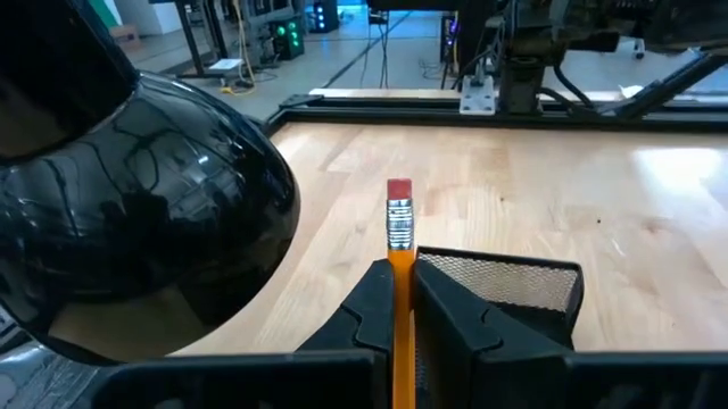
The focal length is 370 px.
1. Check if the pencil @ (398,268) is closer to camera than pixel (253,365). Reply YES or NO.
NO.
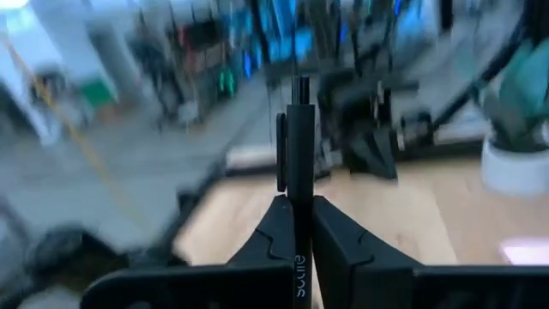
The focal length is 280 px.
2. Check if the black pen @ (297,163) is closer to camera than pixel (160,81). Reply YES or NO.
YES.
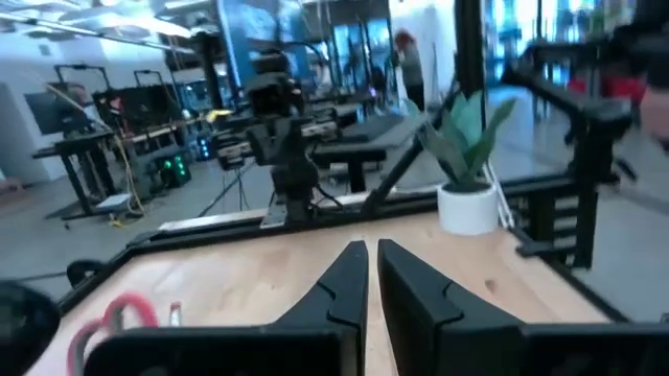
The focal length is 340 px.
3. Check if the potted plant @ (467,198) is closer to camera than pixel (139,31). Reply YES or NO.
YES.
